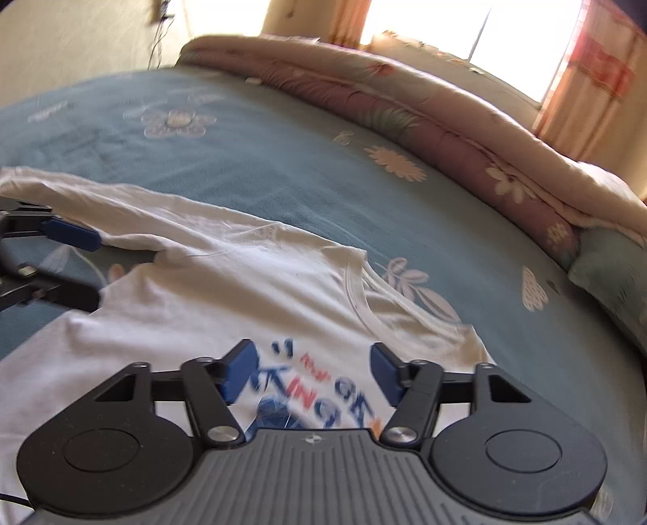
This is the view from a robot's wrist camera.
What distance is the surface at 149,304 from the camera at? Answer in millimeters. Just the number. -> 239
Camera distance of the surface at 337,353? Answer in millimeters. Just the number. -> 260
Depth check: which is nearer the camera, the surface at 342,237 or the surface at 216,261? -> surface at 216,261
